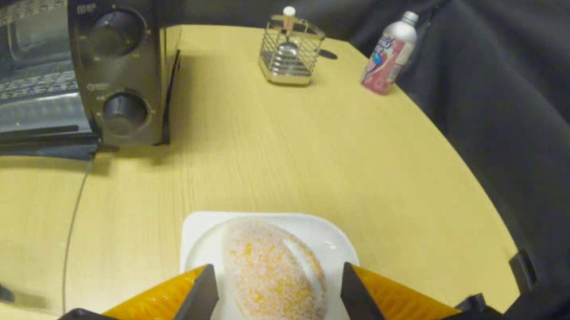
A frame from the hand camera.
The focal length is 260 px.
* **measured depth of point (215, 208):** 21.7 cm
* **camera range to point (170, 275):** 16.4 cm
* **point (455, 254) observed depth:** 24.4 cm
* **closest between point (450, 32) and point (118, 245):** point (118, 245)
